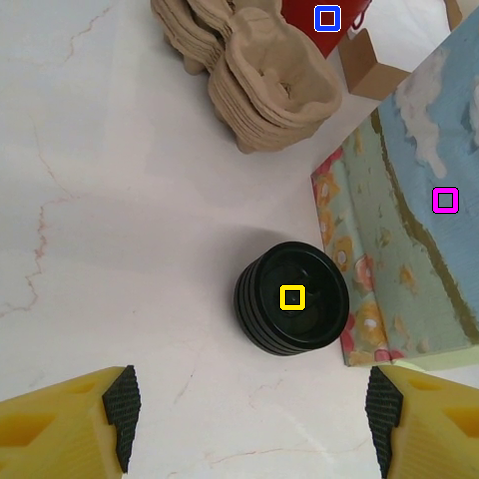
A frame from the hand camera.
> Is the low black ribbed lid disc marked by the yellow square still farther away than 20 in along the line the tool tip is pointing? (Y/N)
N
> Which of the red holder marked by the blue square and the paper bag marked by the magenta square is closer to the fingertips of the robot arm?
the paper bag
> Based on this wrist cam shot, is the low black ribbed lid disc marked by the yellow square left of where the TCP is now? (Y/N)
N
